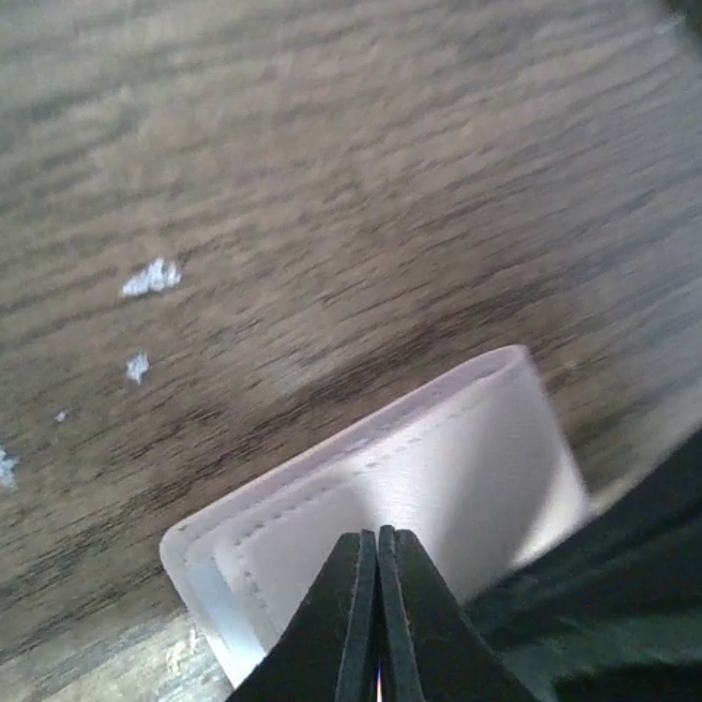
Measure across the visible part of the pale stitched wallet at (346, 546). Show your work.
Actual span ≈ 8.3 cm
Edge pixels: (200, 628), (559, 428)
Apparent span = √((559 - 200)² + (628 - 428)²) = 411 px
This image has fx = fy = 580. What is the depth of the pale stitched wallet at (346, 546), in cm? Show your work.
Depth = focal length × actual span / apparent span = 580 × 8.3 / 411 = 11.7 cm
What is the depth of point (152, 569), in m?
0.11
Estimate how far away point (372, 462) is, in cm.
10.7
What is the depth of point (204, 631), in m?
0.11
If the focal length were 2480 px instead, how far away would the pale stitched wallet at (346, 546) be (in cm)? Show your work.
Depth = focal length × actual span / apparent span = 2480 × 8.3 / 411 = 50.1 cm
